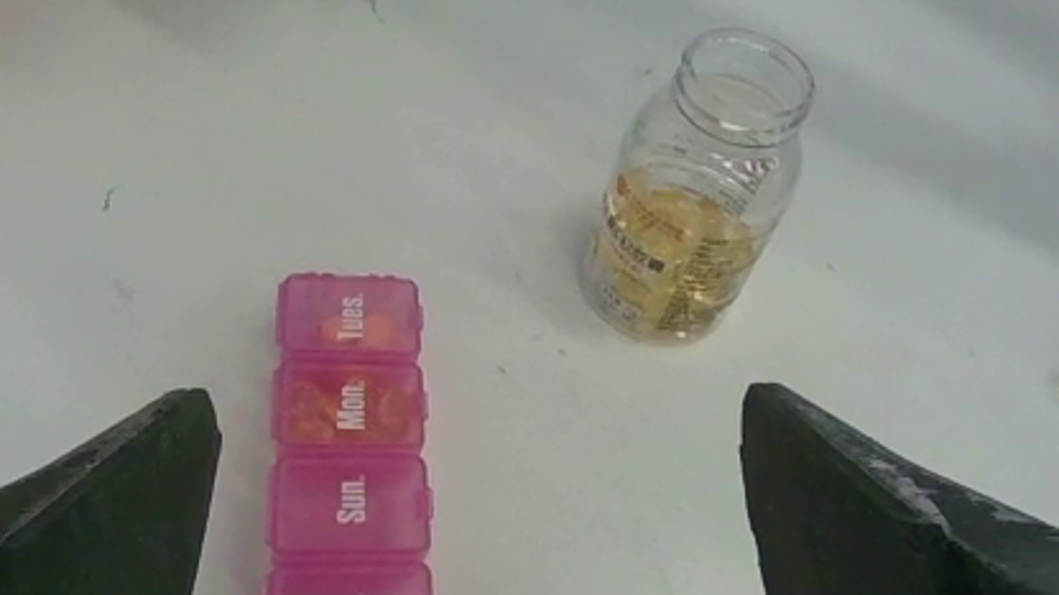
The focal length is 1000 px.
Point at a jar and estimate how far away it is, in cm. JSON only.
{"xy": [705, 180], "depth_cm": 26.6}
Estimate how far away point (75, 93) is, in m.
0.343
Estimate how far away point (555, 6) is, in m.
0.415
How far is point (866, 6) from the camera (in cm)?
45.3
